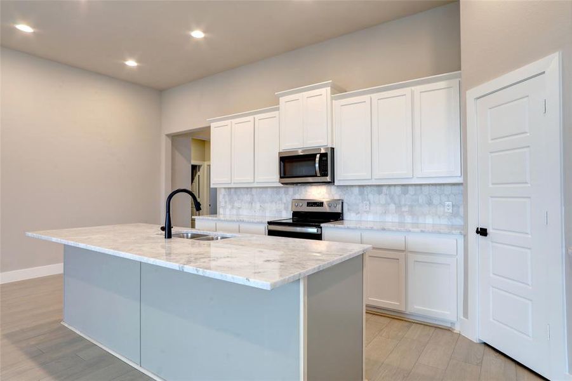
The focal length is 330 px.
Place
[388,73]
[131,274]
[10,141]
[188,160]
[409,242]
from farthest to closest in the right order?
[188,160] > [10,141] > [388,73] > [409,242] > [131,274]

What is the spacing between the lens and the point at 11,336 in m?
2.78

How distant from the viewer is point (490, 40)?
8.54 ft

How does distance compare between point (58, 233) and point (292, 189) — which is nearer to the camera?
point (58, 233)

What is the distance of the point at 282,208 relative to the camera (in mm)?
4691

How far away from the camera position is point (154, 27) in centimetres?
387

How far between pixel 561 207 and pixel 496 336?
1.12 m

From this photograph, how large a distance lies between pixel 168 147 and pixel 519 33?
5.63m

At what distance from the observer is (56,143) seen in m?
4.92

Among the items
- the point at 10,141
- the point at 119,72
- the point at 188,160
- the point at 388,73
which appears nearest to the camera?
the point at 388,73

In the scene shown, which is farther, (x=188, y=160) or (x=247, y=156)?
(x=188, y=160)

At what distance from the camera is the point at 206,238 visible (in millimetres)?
2717

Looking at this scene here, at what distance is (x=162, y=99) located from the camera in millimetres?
6355

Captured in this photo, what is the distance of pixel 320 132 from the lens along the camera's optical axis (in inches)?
151

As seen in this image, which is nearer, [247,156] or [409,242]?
[409,242]

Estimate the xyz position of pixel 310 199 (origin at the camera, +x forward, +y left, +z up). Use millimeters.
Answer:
(4332, -325, -113)

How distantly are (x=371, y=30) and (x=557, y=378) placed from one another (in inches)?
143

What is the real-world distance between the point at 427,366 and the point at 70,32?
16.6 ft

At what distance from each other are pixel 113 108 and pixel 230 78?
2.10 meters

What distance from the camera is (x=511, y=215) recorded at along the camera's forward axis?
2402 millimetres

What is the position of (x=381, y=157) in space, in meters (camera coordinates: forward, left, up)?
(3.47, -1.00, 0.35)

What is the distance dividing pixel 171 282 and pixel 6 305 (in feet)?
9.25

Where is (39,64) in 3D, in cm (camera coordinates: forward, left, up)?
(474, 354, 181)
